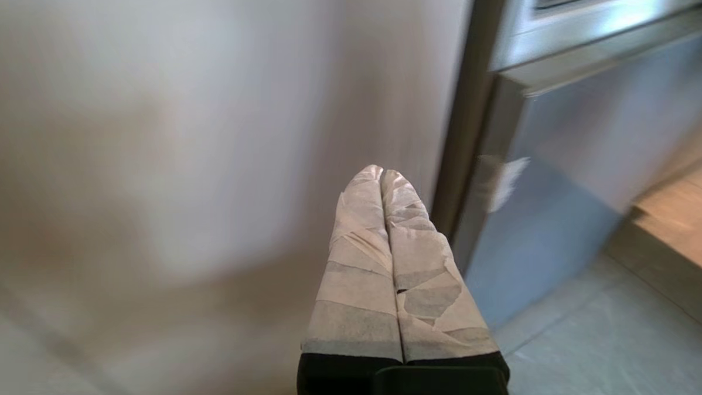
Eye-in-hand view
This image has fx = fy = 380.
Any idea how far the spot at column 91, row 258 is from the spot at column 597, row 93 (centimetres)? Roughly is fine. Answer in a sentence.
It comes to 63 cm.
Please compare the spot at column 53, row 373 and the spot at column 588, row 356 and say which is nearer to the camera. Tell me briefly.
Should be the spot at column 53, row 373.
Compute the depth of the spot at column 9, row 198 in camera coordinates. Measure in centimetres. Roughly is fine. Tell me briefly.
31 cm, roughly.
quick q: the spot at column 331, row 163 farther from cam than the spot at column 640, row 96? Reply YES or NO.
NO.
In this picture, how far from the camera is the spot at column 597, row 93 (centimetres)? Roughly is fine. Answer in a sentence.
The depth is 51 cm.
